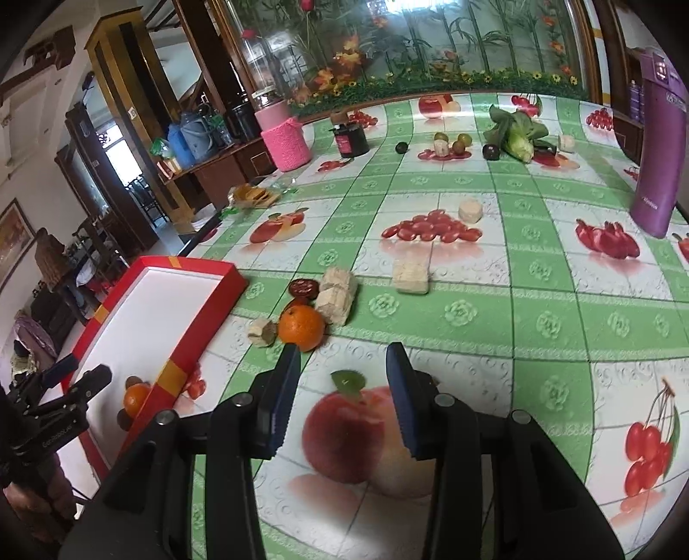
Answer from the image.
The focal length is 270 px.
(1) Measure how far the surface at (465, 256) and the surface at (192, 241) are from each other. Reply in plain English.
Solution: 40.8 cm or so.
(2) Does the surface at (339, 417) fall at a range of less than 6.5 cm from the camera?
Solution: no
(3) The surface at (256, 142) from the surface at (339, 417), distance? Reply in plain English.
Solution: roughly 154.1 cm
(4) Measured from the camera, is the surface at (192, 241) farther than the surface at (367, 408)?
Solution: yes
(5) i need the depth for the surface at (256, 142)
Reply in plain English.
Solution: Looks like 130.4 cm.
